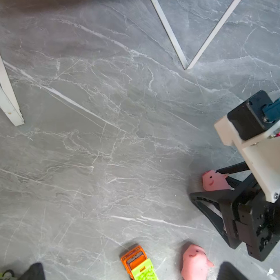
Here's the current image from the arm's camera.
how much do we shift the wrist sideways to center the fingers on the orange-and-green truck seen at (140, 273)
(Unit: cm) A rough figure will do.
Right: 1 centimeter

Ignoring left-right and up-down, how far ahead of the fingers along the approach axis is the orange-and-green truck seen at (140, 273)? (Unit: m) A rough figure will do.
Roughly 0.08 meters

